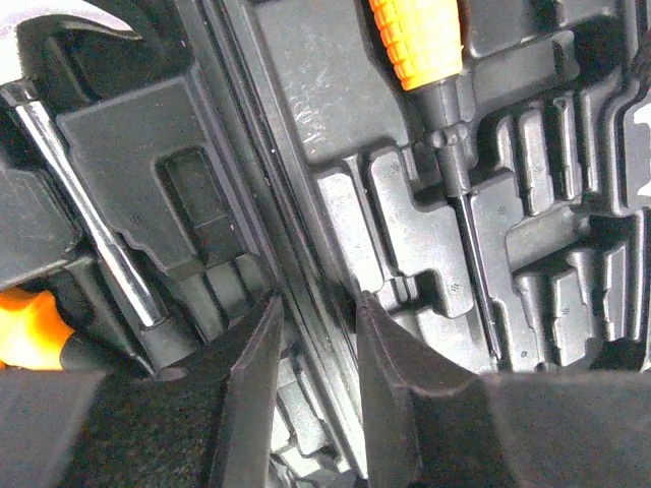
So how far away from us is the surface at 291,278 in this picture (centimetres)? Tell me briefly.
Maybe 13.6 centimetres.
How far does the surface at 45,325 lie from the point of view of this shot (centimetres)? Tell me briefly.
12.4 centimetres from the camera.
In terms of distance to the camera, which is greater: the surface at 431,173 or the surface at 96,136? Tell me briefly.
The surface at 431,173, it's more distant.
what is distance of the surface at 596,173 to the camera
Measure in centimetres. Tell me briefly.
I'd estimate 16.4 centimetres.
From the camera's point of view, is the surface at 296,398 more than 20 centimetres away? (yes/no)
No
